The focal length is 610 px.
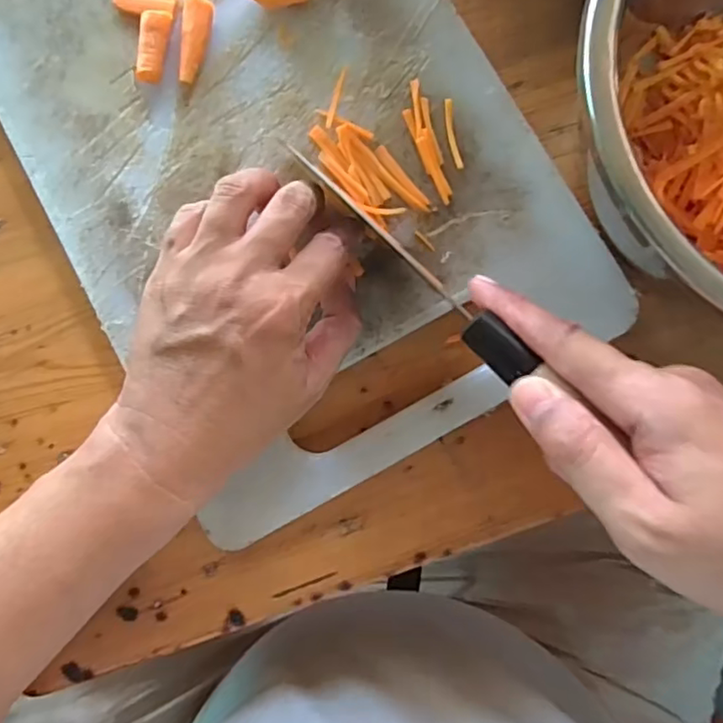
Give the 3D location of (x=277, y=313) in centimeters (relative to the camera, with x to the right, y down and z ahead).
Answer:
(-3.6, -2.1, 24.9)

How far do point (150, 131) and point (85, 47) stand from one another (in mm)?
62

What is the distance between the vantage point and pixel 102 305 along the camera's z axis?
30.5cm

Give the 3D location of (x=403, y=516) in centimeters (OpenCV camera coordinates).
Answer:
(2.0, 7.8, 32.1)

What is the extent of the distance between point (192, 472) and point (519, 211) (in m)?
0.21

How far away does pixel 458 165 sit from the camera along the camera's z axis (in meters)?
0.32

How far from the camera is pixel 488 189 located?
0.32 meters

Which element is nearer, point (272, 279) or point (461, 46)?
point (272, 279)

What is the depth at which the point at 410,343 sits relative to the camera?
1.061 ft

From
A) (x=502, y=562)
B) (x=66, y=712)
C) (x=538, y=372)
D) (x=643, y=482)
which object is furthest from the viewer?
(x=502, y=562)

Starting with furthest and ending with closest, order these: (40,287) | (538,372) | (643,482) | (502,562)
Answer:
(502,562)
(40,287)
(538,372)
(643,482)

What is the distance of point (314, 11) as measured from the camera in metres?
0.32

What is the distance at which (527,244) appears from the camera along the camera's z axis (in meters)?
0.32

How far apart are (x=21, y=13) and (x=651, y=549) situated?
15.49 inches

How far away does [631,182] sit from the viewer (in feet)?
0.78

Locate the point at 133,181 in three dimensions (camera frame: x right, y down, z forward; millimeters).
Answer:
(-124, -98, 311)

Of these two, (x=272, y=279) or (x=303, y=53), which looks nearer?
(x=272, y=279)

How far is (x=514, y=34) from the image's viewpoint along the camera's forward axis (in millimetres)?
337

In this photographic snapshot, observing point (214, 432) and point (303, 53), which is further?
point (303, 53)

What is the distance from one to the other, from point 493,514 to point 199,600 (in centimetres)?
15.6

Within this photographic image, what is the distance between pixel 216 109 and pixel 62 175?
0.295ft

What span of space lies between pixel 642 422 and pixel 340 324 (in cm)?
13.6

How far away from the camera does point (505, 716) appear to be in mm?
309
